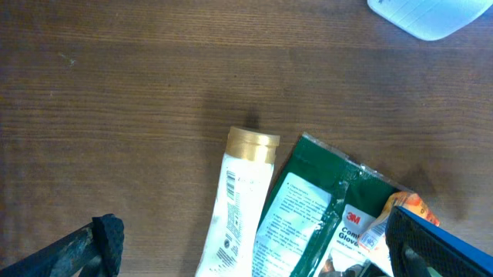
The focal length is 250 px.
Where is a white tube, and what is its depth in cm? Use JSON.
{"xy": [247, 168], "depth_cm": 21.7}
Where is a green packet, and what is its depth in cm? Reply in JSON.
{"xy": [329, 195], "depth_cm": 26.2}
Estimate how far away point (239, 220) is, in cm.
22.0
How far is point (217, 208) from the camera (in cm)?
23.4
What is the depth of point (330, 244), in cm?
25.7
